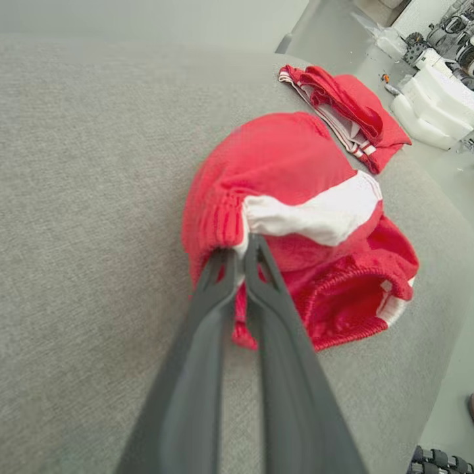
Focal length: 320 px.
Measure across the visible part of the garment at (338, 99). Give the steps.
Actual size ~ 18.0 cm
Endpoints: (307, 67), (392, 155)
Apparent size = sqrt((392 - 307)**2 + (155 - 67)**2) = 122 px
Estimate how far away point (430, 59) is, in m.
2.211
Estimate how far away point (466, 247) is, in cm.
46.8
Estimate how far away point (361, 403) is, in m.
0.227
